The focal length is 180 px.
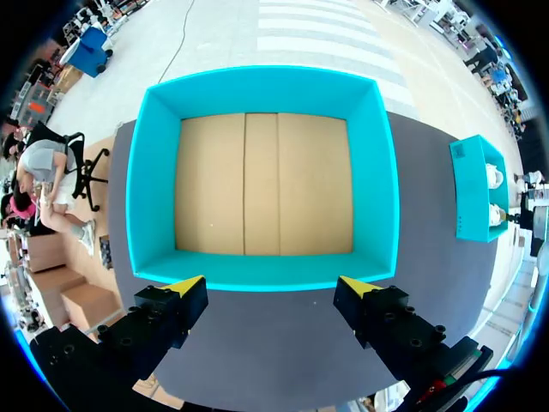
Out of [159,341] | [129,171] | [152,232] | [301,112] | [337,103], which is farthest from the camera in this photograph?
[301,112]

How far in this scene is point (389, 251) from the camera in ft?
0.687

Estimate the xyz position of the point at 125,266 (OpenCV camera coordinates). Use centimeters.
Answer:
(-37.6, 14.3, 33.4)

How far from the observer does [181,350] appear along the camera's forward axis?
0.334 metres

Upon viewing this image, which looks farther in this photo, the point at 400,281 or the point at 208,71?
the point at 400,281

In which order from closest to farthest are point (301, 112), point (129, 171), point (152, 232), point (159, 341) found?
1. point (159, 341)
2. point (129, 171)
3. point (152, 232)
4. point (301, 112)

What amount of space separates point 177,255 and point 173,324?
0.901 ft

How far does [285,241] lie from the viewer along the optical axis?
33.3cm

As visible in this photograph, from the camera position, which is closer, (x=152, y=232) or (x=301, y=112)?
(x=152, y=232)

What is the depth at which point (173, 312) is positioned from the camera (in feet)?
0.210

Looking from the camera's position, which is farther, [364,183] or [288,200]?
[288,200]

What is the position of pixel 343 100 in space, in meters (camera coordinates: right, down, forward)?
(0.128, -0.198, 0.267)

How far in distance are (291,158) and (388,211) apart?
0.650ft

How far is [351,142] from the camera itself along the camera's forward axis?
0.324 m

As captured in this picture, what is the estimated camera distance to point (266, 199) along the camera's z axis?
1.091 feet

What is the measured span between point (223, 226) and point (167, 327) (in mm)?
281

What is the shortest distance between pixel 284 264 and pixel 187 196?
224 mm

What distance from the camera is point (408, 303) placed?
0.342 m

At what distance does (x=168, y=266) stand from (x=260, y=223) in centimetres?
17.9

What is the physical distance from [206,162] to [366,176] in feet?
0.976

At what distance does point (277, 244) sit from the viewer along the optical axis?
33.3cm

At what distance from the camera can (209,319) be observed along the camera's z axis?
13.20 inches

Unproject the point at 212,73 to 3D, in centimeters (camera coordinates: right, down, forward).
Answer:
(-8.9, -20.1, 20.0)
